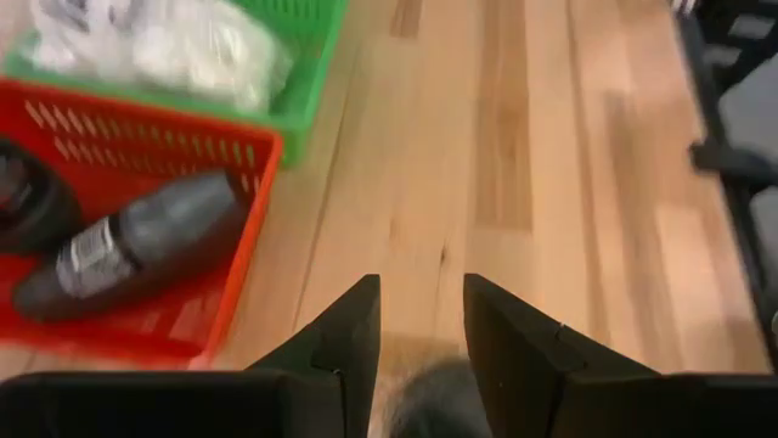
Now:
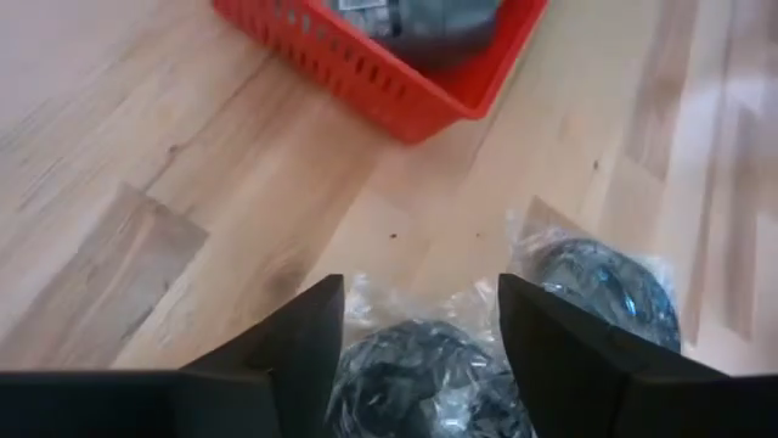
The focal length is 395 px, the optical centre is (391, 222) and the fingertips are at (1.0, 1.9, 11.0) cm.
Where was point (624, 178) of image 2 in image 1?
[481, 251]
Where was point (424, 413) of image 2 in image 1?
out of view
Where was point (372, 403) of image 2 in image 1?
out of view
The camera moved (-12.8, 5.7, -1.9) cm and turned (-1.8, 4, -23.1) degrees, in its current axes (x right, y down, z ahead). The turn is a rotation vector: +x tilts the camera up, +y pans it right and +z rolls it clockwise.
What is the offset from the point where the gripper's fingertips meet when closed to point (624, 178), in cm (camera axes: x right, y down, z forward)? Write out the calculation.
Match in image 1: (481, 251)
Lens distortion: small
Corrected for the turn = (481, 251) rotated by (1.8, -4, 23.1) degrees = (437, 266)
Disparity in x = 437 - 624 = -187 px
Pixels from centre = 437 - 391 = 46 px
Depth = (focal length * move right - pixels from centre * move ahead) / disparity = (395 * (-12.8) - 46 * (-1.9)) / (-187) = (-5056 - (-87.4)) / (-187) = -4968.6 / (-187) = 26.6 cm
Right of the camera = (x - centre x) * depth / focal length = (624 - 391) * 26.6 / 395 = 15.7 cm
Down from the camera = (y - centre y) * depth / focal length = (178 - 222) * 26.6 / 395 = -3.0 cm
Offset = (right, down, depth) - fingertips = (15.7, -3.0, 26.6) - (1.0, 1.9, 11.0) = (14.7, -4.9, 15.6) cm
Would closing now pinch that exact spot? no
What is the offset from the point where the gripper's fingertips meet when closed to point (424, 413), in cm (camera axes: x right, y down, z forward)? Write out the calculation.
Match in image 1: out of view, so can't triangulate
Estimated depth ~ 14.3 cm
Right of the camera = (x - centre x) * depth / focal length = (424 - 391) * 14.3 / 395 = 1.2 cm
Down from the camera = (y - centre y) * depth / focal length = (413 - 222) * 14.3 / 395 = 6.9 cm
Offset = (right, down, depth) - fingertips = (1.2, 6.9, 14.3) - (1.0, 1.9, 11.0) = (0.2, 5.0, 3.3) cm
Would closing now pinch that exact spot? no
